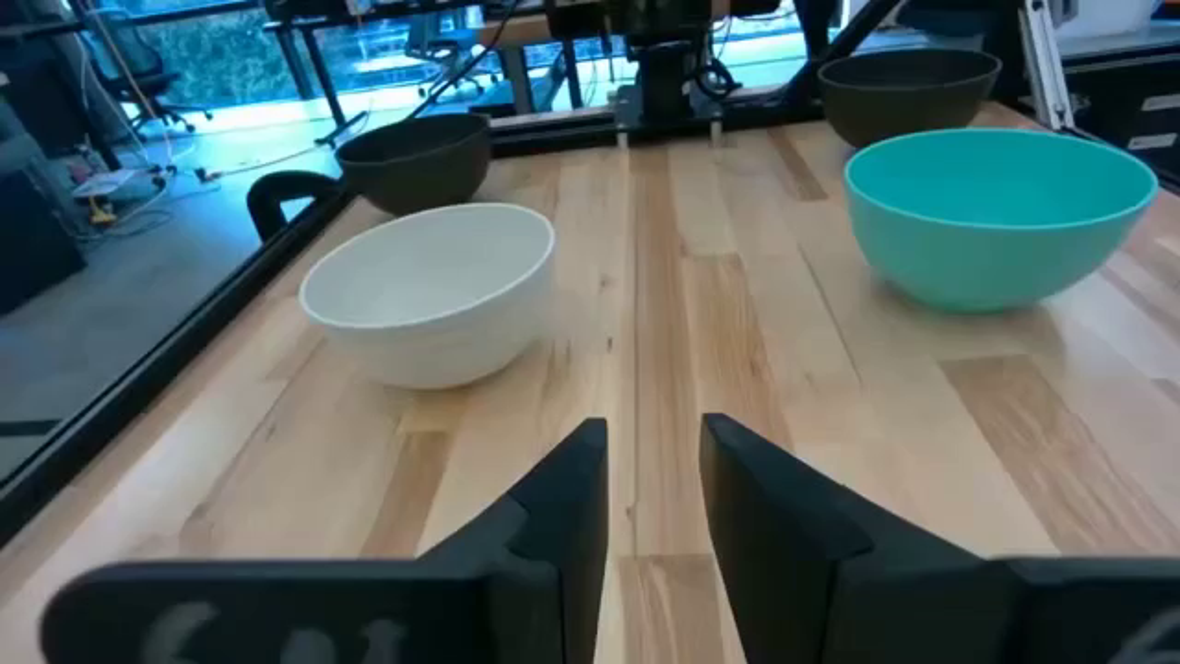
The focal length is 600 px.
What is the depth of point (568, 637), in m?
0.064
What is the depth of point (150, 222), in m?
3.526
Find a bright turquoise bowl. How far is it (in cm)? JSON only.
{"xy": [992, 211], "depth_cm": 38.9}
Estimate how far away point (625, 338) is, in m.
0.380
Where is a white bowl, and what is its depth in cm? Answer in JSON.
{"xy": [424, 296], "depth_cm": 40.6}
